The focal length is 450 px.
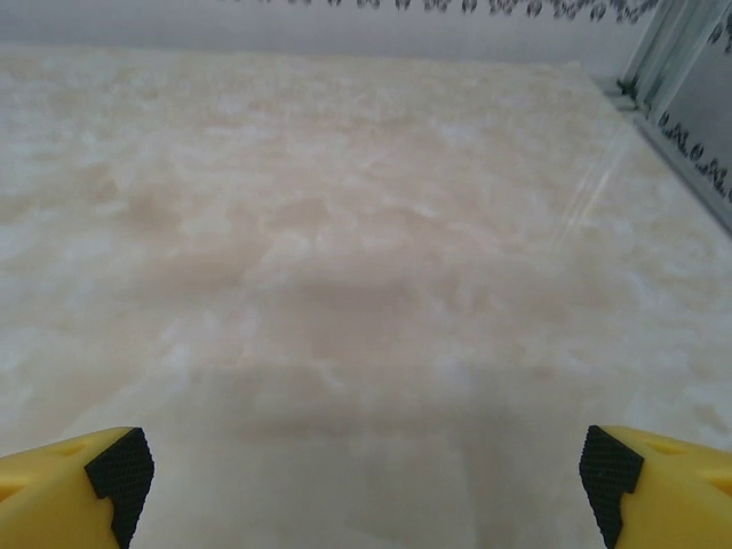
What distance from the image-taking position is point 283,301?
21.3 cm

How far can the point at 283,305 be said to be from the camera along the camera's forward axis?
0.211m

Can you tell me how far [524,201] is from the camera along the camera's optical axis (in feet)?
0.915

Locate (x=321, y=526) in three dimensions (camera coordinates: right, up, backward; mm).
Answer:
(-15, -83, -150)

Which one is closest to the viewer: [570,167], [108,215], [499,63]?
[108,215]

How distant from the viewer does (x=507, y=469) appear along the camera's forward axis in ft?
0.550

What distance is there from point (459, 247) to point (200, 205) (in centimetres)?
14.7

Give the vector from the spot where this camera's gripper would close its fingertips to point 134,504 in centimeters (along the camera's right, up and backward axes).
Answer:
(-4.6, -0.9, 0.6)

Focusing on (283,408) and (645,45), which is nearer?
(283,408)

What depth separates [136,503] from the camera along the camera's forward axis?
0.290 ft

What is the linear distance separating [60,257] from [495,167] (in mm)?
260

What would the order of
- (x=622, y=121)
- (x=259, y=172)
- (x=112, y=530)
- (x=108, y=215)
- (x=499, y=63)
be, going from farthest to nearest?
(x=499, y=63) → (x=622, y=121) → (x=259, y=172) → (x=108, y=215) → (x=112, y=530)

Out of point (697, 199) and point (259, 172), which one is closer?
point (259, 172)

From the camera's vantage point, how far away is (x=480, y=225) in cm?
26.1

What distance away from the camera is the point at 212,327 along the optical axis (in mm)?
200

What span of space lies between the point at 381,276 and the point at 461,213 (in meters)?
0.073

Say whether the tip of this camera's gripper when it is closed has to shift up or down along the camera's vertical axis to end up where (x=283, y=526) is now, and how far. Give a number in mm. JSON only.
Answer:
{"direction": "down", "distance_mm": 47}

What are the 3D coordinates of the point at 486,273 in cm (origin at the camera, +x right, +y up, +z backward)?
(6.3, 0.3, -23.5)

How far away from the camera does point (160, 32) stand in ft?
1.284

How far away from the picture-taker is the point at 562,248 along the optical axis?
0.829ft

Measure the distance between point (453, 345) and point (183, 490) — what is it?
0.122 m

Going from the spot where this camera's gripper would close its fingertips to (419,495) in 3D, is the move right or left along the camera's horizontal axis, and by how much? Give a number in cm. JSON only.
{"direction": "right", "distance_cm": 1.8}

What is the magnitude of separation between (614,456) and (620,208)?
243 mm

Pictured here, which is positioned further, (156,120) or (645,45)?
(645,45)

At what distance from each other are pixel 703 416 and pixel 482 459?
0.331 ft

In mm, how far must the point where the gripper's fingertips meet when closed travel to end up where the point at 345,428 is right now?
84

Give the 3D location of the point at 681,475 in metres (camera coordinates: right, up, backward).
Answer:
(0.048, -0.030, -0.068)
